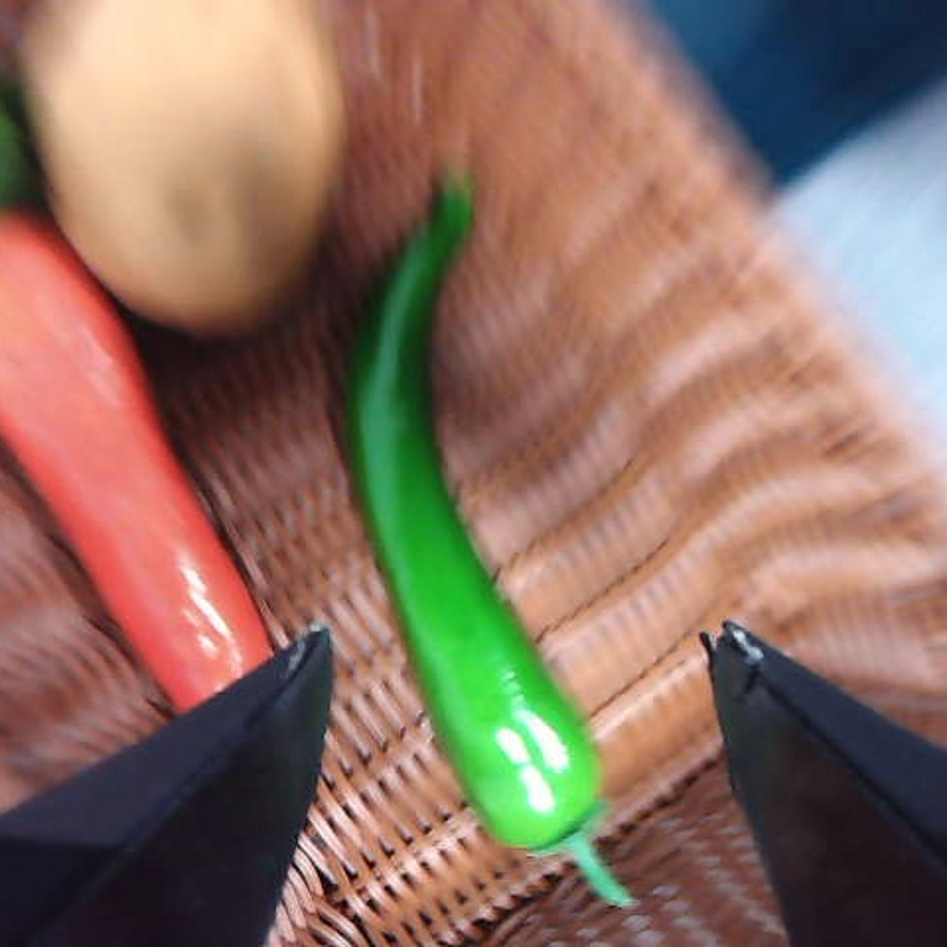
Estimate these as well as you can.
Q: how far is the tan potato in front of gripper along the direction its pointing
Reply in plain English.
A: The approach-axis offset between the TCP and the tan potato is 8 centimeters.
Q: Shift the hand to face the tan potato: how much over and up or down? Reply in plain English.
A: For the TCP to aim directly at the tan potato, the required in-plane correction is 7 centimeters left and 8 centimeters up.
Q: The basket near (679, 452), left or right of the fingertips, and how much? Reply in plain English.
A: The lateral offset of the basket from the gripper fingertips is 4 centimeters right.
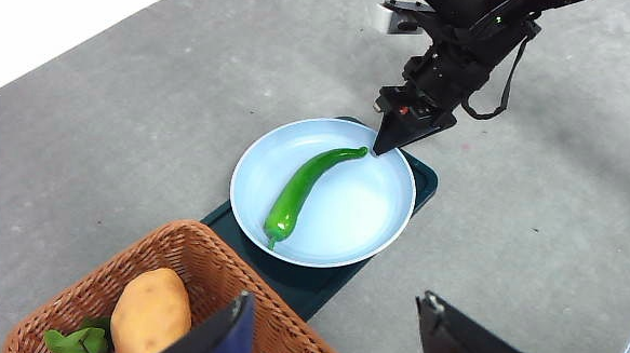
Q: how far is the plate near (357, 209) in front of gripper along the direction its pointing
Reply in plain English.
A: The approach-axis offset between the TCP and the plate is 40 centimeters.
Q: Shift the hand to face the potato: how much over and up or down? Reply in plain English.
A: For the TCP to aim directly at the potato, the required in-plane correction is 15 centimeters left and 15 centimeters down.
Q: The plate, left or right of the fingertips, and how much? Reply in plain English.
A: The lateral offset of the plate from the gripper fingertips is 2 centimeters right.
